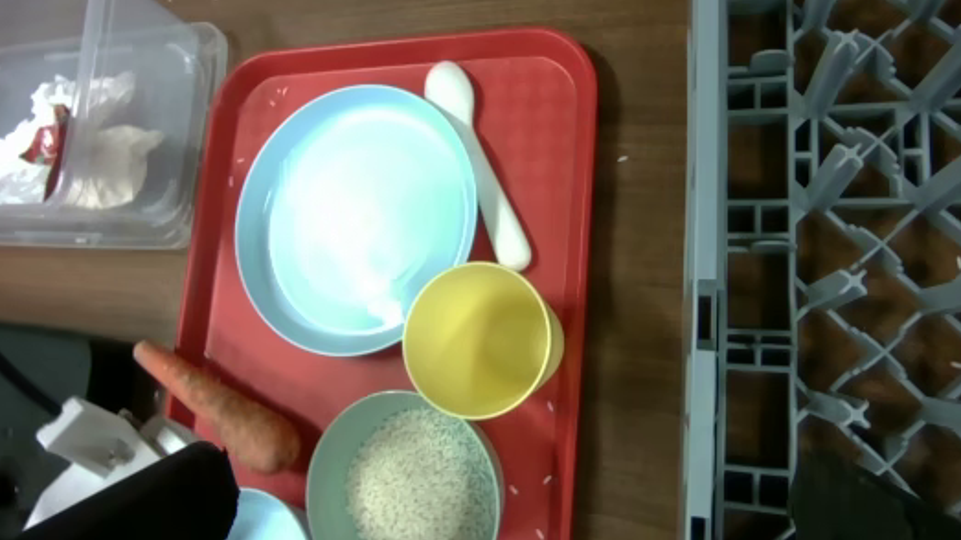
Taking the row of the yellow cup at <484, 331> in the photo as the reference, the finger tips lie below it.
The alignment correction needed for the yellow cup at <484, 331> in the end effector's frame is 1 inch left and 5 inches down.
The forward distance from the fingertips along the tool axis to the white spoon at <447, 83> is 13 inches.
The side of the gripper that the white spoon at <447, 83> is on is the left.
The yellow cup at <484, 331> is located 11 inches from the end effector's fingertips.
